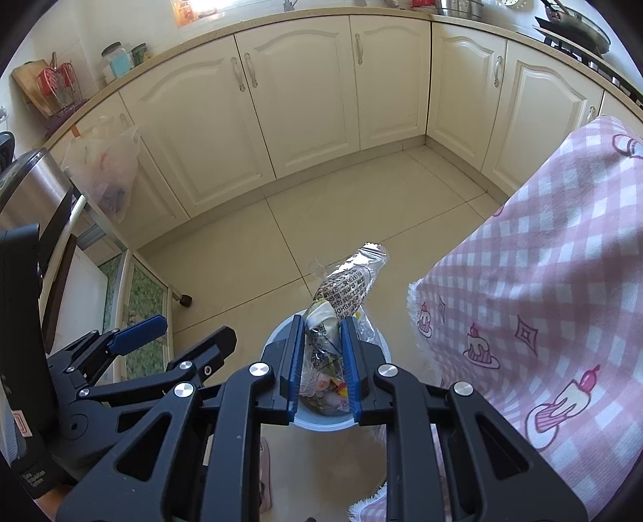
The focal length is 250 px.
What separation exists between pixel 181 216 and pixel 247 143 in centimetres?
44.0

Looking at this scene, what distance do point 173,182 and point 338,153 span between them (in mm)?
743

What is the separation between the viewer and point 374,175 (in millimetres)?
1114

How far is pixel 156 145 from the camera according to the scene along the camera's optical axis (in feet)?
2.273

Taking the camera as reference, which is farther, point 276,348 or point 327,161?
point 327,161

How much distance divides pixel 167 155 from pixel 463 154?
4.279 ft

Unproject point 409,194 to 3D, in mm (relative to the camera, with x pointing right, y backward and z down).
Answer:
(391, -1017, -296)

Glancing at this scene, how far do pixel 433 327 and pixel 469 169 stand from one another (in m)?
1.052

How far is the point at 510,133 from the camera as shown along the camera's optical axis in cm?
66.6

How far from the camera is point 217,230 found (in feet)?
3.425

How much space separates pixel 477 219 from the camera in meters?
0.890

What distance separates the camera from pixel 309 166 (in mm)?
1075

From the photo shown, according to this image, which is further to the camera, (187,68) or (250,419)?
(187,68)

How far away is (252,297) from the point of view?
0.828m

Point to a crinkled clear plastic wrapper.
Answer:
(346, 287)

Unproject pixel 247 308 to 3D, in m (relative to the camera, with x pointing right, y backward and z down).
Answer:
(-0.247, -0.806, 0.158)

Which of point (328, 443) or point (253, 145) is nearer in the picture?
point (328, 443)

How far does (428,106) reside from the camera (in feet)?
3.350

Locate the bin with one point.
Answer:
(384, 345)
